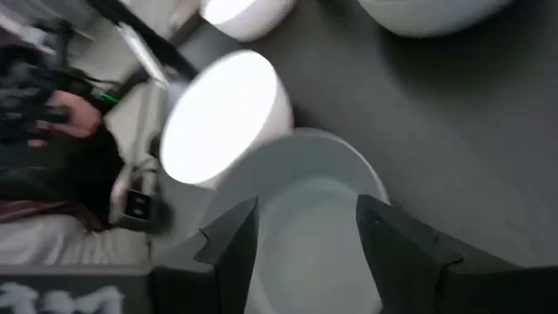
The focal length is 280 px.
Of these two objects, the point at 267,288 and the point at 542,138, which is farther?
the point at 267,288

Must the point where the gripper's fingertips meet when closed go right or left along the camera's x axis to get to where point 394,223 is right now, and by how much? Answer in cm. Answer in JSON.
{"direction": "right", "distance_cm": 2.1}

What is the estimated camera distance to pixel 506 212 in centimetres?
17.0

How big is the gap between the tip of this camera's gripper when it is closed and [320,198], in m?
0.14

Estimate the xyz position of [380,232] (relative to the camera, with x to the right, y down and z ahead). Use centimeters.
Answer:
(3.0, 2.2, 8.4)

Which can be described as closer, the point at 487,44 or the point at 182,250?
the point at 182,250

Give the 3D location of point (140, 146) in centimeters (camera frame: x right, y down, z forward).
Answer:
(-27.5, -2.3, 55.2)

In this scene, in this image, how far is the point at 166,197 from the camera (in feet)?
1.35

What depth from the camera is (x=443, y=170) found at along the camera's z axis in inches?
7.92

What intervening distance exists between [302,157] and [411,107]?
3.97 inches

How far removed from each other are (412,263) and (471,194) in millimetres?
150

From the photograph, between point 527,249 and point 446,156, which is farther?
point 446,156

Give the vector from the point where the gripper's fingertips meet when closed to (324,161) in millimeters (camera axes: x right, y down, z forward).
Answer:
(27, -15, 128)

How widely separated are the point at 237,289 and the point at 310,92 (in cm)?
27.3

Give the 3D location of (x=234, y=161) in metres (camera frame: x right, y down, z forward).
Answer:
(-0.042, 0.003, 0.254)

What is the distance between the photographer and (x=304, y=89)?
12.95 inches

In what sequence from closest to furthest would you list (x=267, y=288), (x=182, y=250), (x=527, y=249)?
(x=182, y=250) → (x=527, y=249) → (x=267, y=288)

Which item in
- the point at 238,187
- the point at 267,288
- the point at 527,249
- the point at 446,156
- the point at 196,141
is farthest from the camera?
the point at 196,141

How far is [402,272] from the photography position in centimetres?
7.3

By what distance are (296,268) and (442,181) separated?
13.1 centimetres

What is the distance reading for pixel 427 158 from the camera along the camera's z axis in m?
0.21

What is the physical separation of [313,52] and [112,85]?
62.8 centimetres

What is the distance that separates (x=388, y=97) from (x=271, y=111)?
0.352 ft

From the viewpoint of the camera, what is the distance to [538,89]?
0.614 ft

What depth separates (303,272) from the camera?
227mm

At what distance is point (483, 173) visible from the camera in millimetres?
185

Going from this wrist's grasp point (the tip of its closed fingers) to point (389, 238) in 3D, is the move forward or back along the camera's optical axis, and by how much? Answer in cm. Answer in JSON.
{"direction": "back", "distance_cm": 3.0}
